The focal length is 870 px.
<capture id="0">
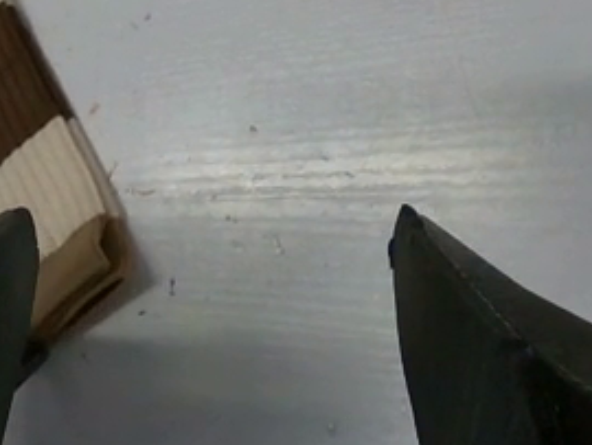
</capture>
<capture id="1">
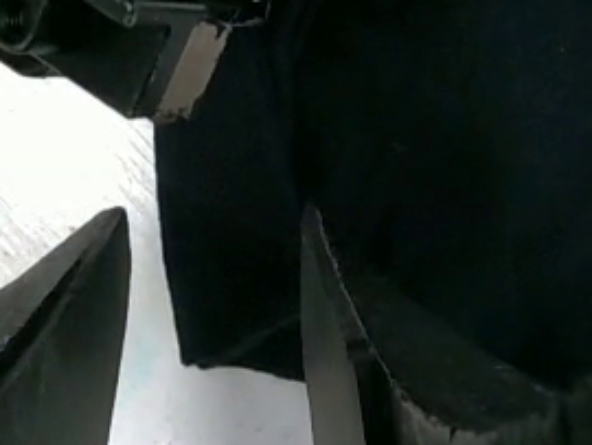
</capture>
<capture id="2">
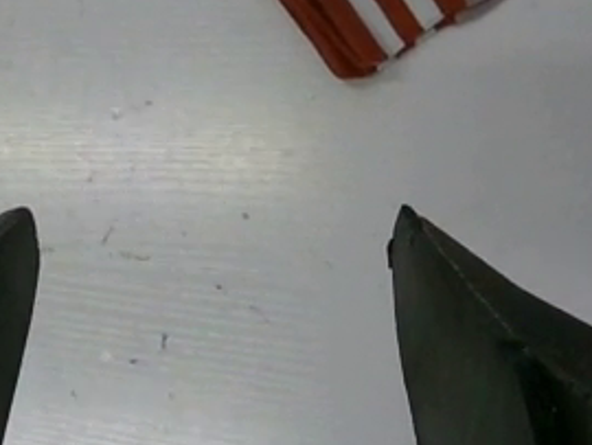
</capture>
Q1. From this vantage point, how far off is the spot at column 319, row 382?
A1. 35.3cm.

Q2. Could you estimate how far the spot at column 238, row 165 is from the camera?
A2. 36.4cm.

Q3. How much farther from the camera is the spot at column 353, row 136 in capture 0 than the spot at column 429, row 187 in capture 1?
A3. 11.0cm.

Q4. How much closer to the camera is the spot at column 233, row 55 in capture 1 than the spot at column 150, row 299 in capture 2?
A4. 20.2cm.

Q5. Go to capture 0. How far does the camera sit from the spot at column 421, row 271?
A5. 12.7cm.

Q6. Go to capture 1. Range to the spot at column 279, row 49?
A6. 16.6cm.

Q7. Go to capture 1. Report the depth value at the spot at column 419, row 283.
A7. 17.3cm.

